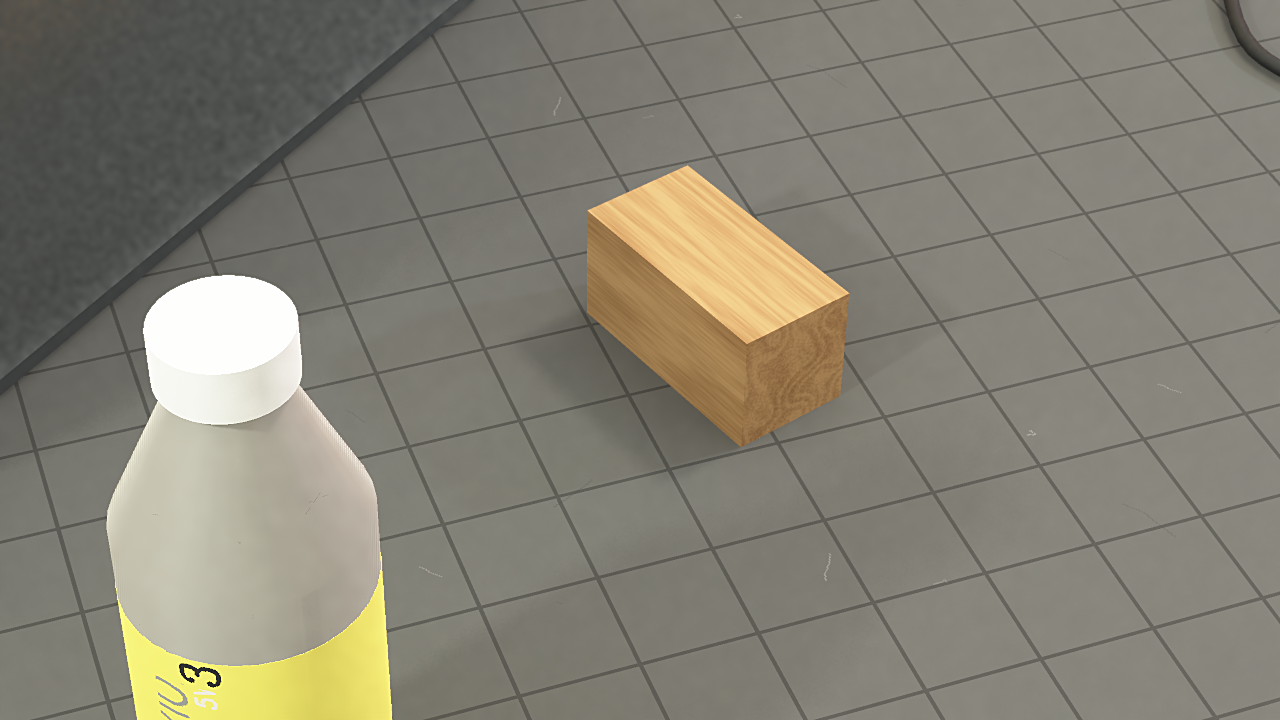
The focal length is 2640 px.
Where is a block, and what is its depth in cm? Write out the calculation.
Pixel: (716, 304)
Opposite edges: (604, 203), (829, 400)
Size in the image = sqrt((829 - 604)**2 + (400 - 203)**2) = 299 px
Physical size ~ 8.6 cm
Distance from the camera = focal length * physical size / size in the image = 2640 * 8.6 / 299 = 75.9 cm
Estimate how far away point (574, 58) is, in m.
0.883
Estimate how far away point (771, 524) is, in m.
0.718
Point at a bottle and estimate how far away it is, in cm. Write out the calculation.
Pixel: (245, 526)
Opposite edges: (108, 511), (375, 493)
Size in the image = sqrt((375 - 108)**2 + (511 - 493)**2) = 268 px
Physical size ~ 5.5 cm
Distance from the camera = focal length * physical size / size in the image = 2640 * 5.5 / 268 = 54.2 cm
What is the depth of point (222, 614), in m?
0.531
